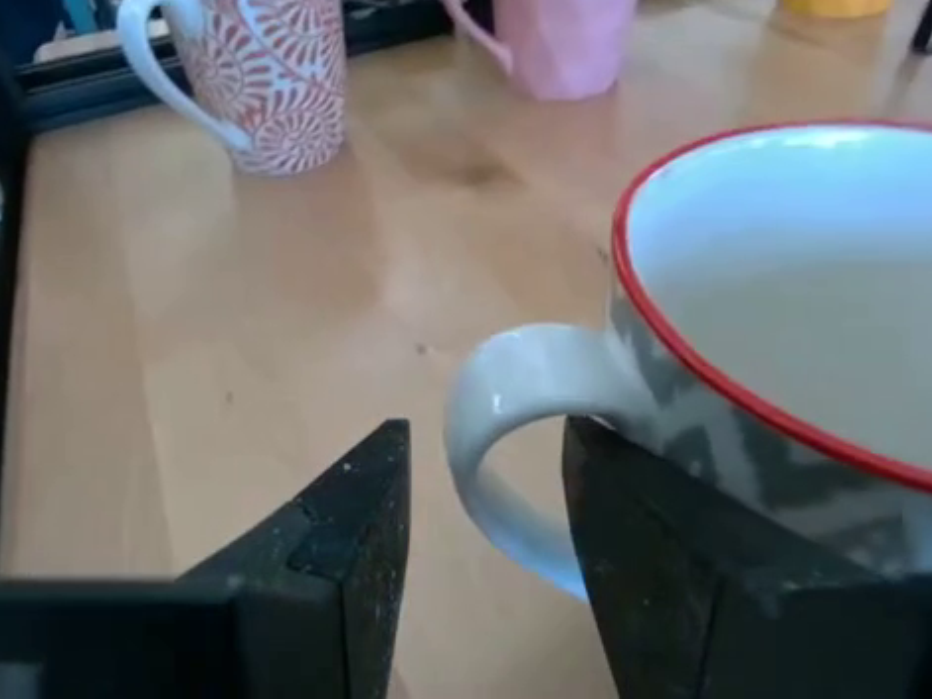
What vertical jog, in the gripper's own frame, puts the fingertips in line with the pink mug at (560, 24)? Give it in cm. Shift 9.5 cm up.
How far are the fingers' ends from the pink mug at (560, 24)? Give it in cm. Looks like 30.8 cm.
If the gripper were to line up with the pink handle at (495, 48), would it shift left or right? Hmm, right.
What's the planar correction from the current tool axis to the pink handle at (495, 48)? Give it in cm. Shift 2.8 cm right and 8.5 cm up.
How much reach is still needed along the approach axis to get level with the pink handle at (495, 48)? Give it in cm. About 30.9 cm.
